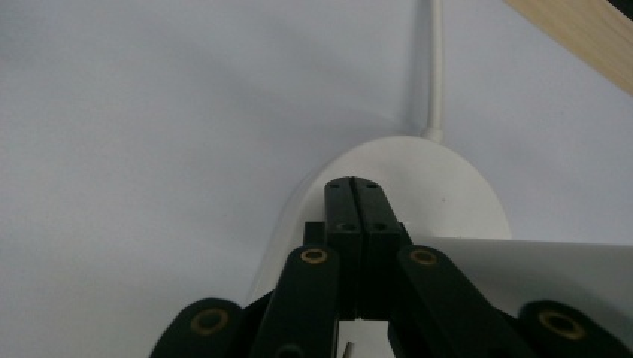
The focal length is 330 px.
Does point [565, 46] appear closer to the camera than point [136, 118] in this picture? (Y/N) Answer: N
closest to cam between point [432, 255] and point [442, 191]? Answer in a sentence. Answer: Of point [432, 255] and point [442, 191], the one in front from the camera's view is point [432, 255].
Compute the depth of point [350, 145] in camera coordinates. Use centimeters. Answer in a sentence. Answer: The estimated depth of point [350, 145] from the camera is 15.4 centimeters.
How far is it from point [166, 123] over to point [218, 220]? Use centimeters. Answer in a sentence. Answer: The straight-line distance between point [166, 123] and point [218, 220] is 4.5 centimeters.
